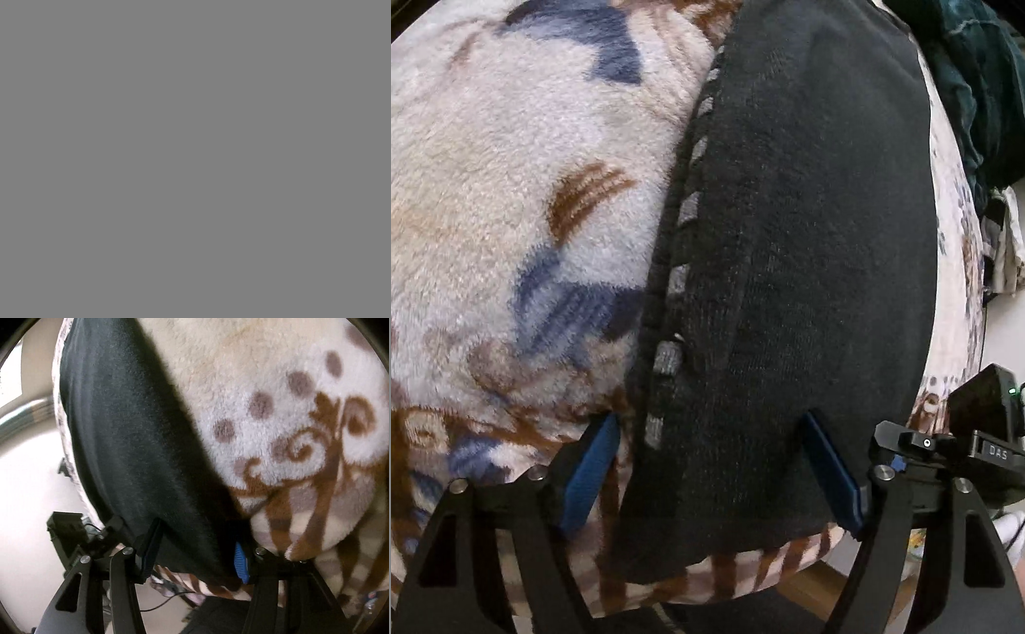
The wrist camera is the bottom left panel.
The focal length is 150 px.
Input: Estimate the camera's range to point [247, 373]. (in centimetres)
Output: Point [247, 373] sits about 5.5 cm away.
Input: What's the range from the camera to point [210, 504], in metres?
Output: Roughly 0.105 m.
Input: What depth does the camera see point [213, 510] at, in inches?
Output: 4.2 in from the camera.
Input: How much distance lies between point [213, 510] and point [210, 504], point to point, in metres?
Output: 0.005 m or so.
